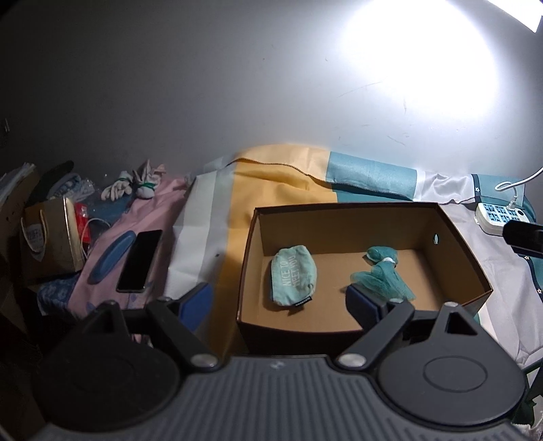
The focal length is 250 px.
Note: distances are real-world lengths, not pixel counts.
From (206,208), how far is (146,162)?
0.350m

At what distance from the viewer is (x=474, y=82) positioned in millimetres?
416

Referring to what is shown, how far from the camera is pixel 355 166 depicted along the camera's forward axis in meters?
0.577

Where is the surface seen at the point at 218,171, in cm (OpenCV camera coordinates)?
(-13.4, -11.6, 52.9)

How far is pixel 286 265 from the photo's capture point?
415 mm

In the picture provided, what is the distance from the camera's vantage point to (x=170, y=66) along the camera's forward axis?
50.8cm

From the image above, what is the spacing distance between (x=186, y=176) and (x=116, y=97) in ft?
1.131

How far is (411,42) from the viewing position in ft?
1.327

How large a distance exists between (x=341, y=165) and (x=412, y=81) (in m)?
0.281

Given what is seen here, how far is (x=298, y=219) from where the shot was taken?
1.349 ft

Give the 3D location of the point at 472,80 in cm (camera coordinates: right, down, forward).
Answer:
(48.4, -36.5, 41.5)

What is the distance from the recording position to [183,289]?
1.267ft

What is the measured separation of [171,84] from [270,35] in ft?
0.927

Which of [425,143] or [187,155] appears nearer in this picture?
[425,143]

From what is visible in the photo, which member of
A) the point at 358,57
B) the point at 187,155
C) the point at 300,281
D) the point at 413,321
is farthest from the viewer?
the point at 187,155

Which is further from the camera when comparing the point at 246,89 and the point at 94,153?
the point at 94,153

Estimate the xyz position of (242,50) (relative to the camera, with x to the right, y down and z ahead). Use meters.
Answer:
(-0.086, -0.405, 0.479)

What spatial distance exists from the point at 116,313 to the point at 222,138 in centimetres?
61.5

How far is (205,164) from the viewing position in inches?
25.07

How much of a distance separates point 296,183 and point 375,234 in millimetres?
225

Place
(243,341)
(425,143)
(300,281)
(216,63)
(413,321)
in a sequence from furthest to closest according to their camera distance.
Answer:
(425,143) > (216,63) > (300,281) > (243,341) > (413,321)

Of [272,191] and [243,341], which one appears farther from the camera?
[272,191]

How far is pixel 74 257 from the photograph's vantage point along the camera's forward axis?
1.503ft
